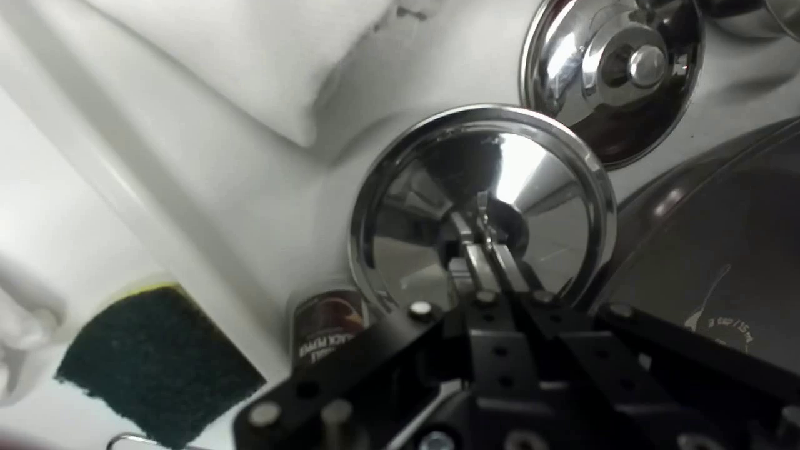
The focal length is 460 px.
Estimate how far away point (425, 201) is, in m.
0.176
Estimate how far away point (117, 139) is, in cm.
16.0
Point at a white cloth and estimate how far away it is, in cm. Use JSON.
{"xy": [262, 47], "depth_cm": 14.7}
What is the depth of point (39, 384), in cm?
18.6
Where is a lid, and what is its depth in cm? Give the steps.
Location: (490, 158)
Edge pixels: (354, 210), (614, 199)
Size in the image = √((614 − 354)² + (210 − 199)²) = 260 px
Actual size ≈ 10.2 cm
Depth = focal length × actual size / size in the image = 460 × 10.2 / 260 = 18.0 cm
